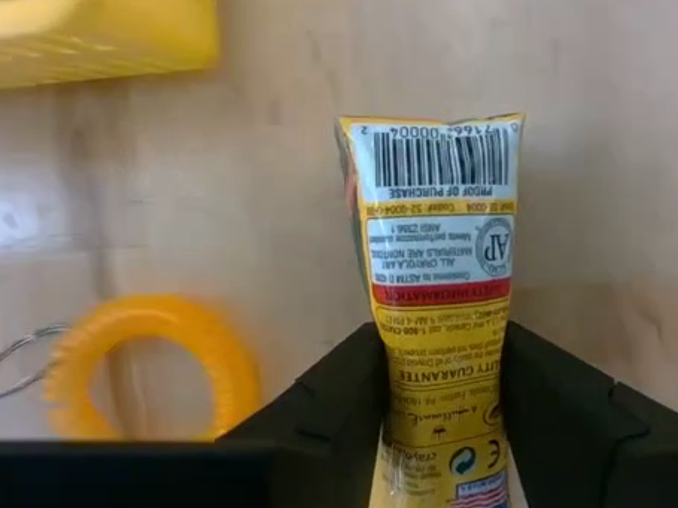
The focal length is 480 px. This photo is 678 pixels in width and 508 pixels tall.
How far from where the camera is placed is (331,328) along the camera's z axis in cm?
11.9

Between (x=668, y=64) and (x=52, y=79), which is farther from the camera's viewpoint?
(x=52, y=79)

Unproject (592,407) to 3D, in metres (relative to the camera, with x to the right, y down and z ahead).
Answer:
(0.035, 0.021, 0.063)

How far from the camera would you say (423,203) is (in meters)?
0.083

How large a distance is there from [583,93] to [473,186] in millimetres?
41

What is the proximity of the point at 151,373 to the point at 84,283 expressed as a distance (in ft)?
0.098

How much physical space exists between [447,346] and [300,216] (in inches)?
1.99

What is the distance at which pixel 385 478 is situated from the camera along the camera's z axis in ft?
0.306

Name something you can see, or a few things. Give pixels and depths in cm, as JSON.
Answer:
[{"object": "yellow packet", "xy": [431, 265], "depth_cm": 8.4}, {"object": "orange coil", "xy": [157, 368], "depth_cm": 13.3}]

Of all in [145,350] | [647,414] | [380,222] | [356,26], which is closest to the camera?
[647,414]

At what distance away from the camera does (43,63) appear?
111 millimetres

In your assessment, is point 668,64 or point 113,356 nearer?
point 668,64

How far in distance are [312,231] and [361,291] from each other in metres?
0.019

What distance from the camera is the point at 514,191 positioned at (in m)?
0.085

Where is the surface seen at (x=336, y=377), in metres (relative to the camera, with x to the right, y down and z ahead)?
(0.000, 0.020, 0.077)

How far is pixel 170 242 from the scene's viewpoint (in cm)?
12.8

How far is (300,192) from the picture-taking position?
4.64 inches

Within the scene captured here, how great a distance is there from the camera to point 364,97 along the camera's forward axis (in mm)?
112
